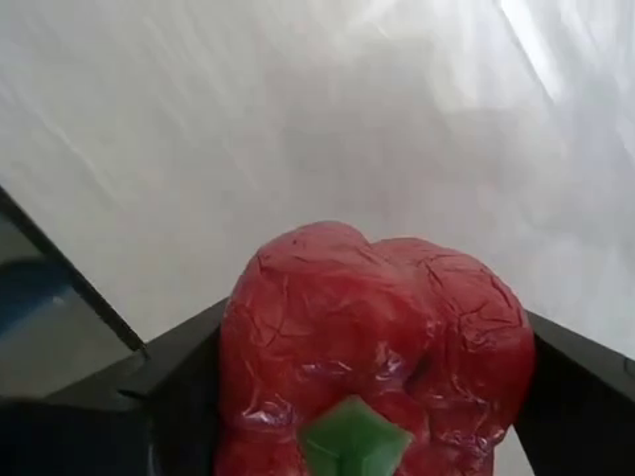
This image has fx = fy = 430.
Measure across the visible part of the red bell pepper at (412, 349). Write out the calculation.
True size ≈ 5.9 cm
Edges: (220, 349), (533, 349)
Size in the image = 533 - 220 = 313 px
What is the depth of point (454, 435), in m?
0.079
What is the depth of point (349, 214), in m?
0.209
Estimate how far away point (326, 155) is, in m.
0.200
